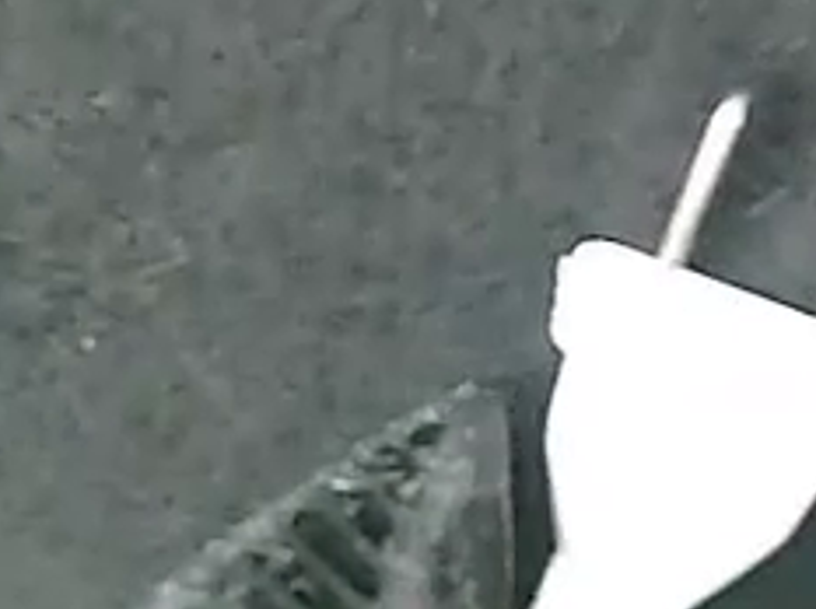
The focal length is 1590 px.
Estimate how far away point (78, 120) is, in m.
0.110
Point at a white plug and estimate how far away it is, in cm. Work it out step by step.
Location: (709, 407)
Opposite edges: (555, 304), (798, 526)
Span in the image = sqrt((798 - 555)**2 + (526 - 304)**2) = 329 px
Real span ~ 2.4 cm
Distance from the camera = focal length * real span / span in the image = 1590 * 2.4 / 329 = 11.6 cm
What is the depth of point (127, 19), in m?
0.108
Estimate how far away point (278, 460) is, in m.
0.117
